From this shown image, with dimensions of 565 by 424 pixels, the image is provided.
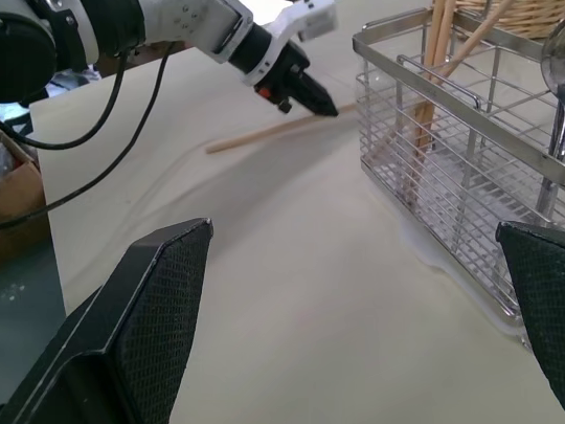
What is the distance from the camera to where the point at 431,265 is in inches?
12.22

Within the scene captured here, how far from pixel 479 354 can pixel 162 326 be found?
0.244 m

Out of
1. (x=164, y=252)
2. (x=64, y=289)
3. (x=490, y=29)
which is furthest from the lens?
(x=64, y=289)

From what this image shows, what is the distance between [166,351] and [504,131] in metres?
0.195

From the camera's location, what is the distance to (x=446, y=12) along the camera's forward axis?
30.3 centimetres

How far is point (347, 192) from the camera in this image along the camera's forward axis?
1.272 ft

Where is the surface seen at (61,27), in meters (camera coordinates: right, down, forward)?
(-0.151, -0.126, 0.282)

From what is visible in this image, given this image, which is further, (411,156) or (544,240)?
(411,156)

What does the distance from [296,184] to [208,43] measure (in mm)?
153

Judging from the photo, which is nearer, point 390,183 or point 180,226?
point 180,226

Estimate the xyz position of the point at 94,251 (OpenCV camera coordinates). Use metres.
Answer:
(-0.172, 0.036, 0.383)

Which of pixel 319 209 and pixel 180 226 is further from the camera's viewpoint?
pixel 319 209

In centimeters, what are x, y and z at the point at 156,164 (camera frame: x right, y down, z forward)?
(-14.1, -5.3, 46.8)

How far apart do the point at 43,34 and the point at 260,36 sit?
0.184 metres

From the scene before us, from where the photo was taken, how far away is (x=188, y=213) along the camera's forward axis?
1.317 feet

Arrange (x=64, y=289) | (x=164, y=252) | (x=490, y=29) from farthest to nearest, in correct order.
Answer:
(x=64, y=289) > (x=490, y=29) > (x=164, y=252)

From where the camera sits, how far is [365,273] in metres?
0.316

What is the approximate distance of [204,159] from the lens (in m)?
0.461

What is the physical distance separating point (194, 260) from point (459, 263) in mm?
258

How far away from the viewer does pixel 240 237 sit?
367 millimetres

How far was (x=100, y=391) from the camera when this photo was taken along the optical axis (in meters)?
0.059

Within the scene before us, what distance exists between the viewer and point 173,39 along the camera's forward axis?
350 mm
